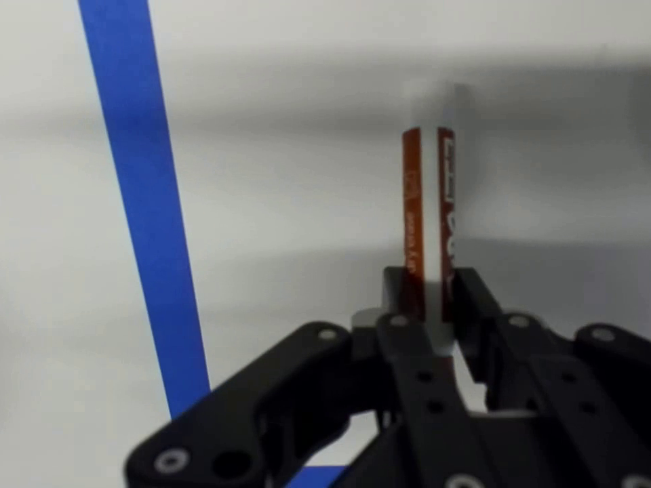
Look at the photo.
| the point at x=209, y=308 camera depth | 243 mm. |
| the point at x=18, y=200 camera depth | 215 mm. |
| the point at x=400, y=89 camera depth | 191 mm. |
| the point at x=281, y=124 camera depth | 198 mm. |
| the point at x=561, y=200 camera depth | 214 mm. |
